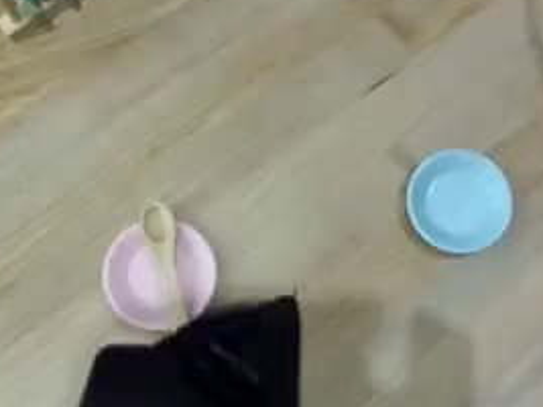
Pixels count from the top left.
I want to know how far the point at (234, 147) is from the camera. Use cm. 55.7 centimeters
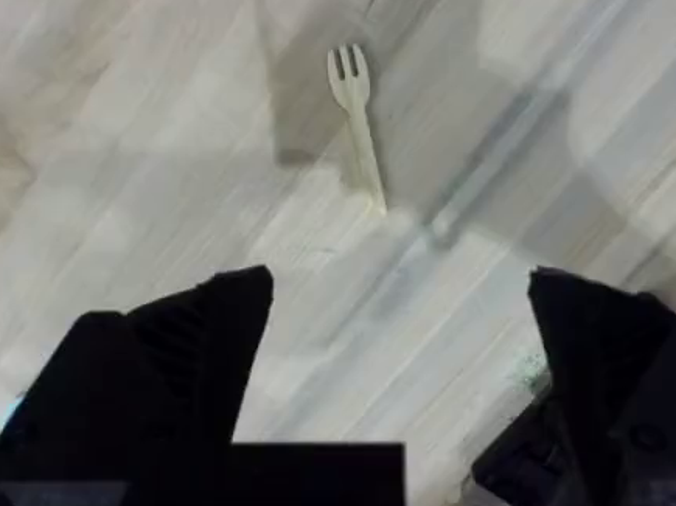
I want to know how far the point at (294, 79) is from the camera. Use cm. 36.5 centimeters
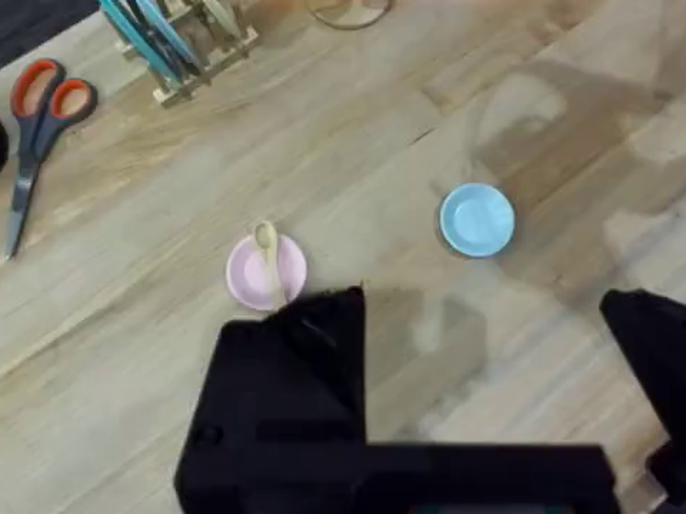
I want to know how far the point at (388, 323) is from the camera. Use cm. 53.1 centimeters
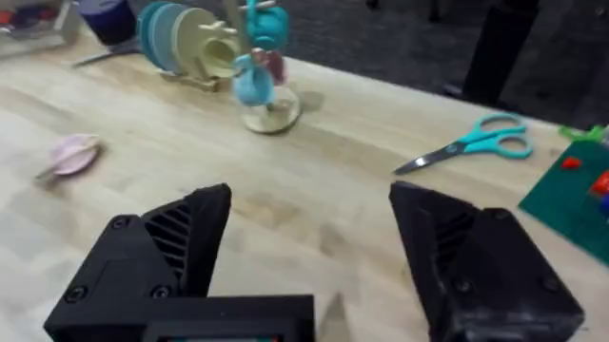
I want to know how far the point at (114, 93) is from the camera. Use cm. 65.2 centimeters
